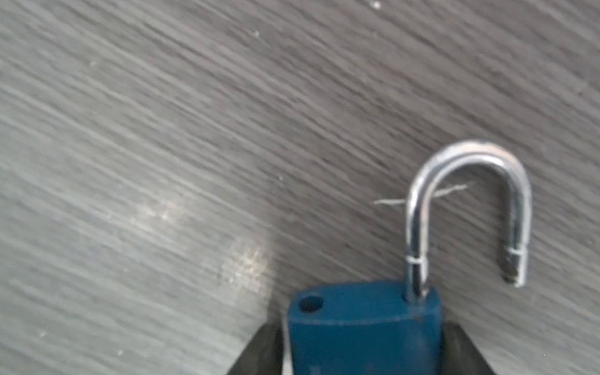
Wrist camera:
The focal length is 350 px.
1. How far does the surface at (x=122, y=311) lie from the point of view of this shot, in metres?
0.109 m.
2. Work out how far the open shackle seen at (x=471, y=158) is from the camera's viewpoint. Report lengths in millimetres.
78 mm.
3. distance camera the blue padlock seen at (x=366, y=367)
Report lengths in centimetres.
8.7 cm.
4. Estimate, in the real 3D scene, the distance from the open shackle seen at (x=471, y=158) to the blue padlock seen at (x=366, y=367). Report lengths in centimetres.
5.4 cm.
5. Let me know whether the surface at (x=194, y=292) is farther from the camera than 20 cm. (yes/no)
No.
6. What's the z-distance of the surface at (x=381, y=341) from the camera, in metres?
0.085 m.
